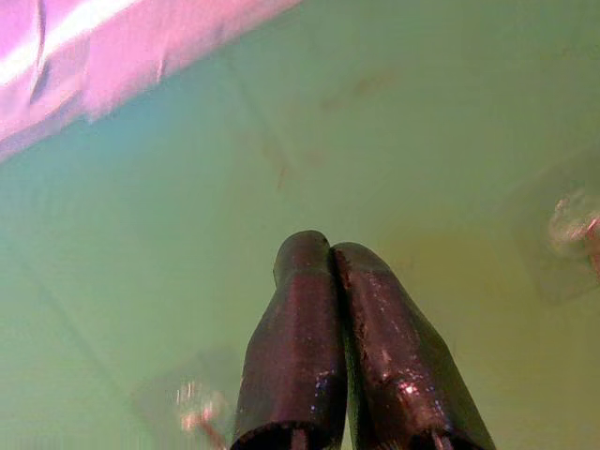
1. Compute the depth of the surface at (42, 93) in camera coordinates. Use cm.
Its depth is about 15.5 centimetres.
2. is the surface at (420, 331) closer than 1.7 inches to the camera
No
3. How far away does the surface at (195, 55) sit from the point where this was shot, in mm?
Roughly 149 millimetres.
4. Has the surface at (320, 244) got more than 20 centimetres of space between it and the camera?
No
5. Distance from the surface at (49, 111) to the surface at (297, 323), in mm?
That's roughly 153 millimetres.
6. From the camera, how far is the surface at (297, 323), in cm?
Roughly 6.2 centimetres from the viewpoint.
